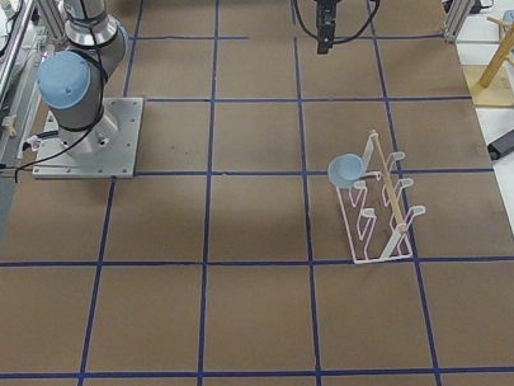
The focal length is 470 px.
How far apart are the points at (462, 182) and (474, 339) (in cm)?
38.4
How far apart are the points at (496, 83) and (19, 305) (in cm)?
141.5
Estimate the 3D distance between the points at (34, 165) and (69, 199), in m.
0.14
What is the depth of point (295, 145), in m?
1.22
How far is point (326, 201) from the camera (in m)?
1.14
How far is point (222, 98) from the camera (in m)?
1.30
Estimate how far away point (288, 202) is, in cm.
113.9
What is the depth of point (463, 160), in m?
1.19
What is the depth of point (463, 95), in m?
1.30
